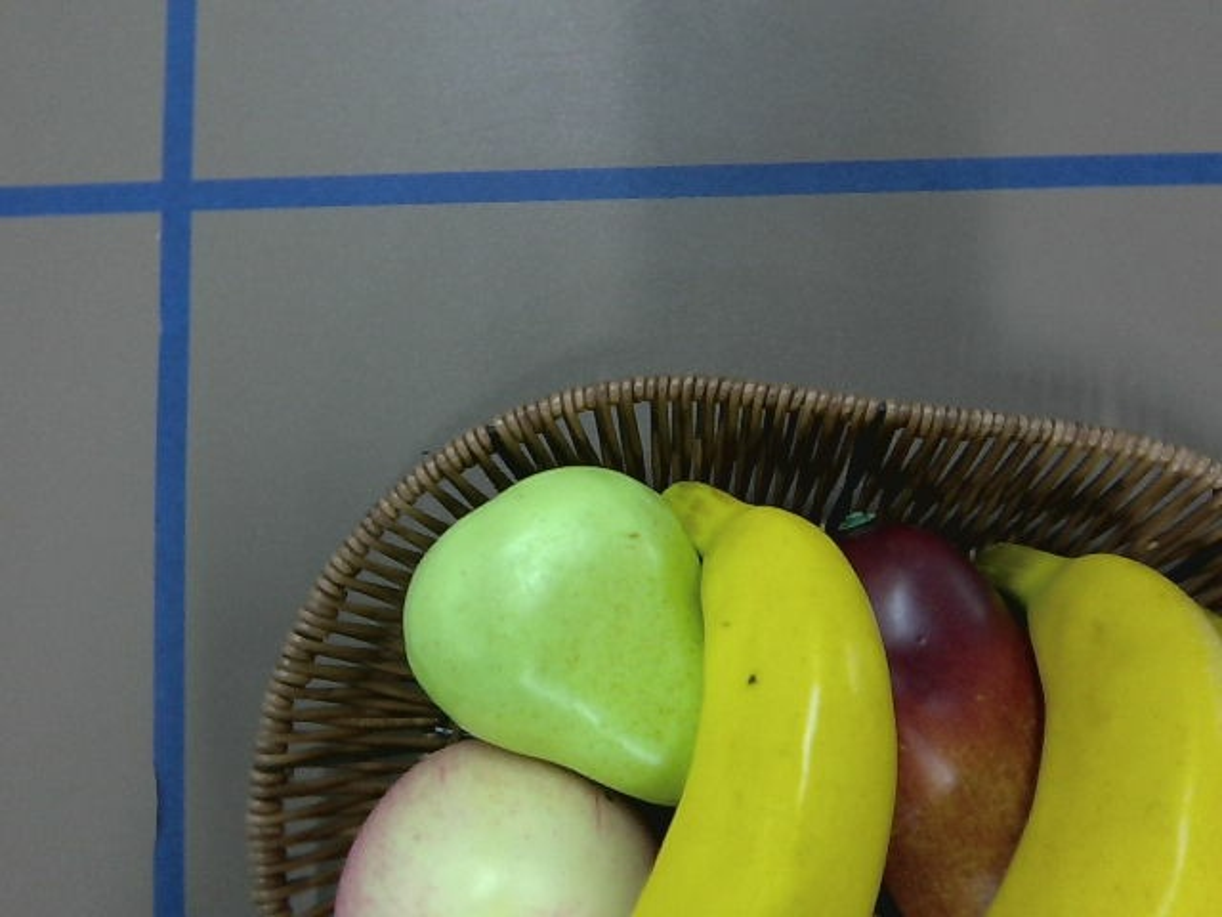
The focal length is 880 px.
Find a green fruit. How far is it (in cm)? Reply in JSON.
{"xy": [554, 635], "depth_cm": 19.9}
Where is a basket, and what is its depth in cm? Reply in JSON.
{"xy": [978, 476], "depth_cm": 24.4}
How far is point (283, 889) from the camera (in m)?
0.236
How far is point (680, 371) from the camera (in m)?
0.276
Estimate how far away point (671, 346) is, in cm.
27.7
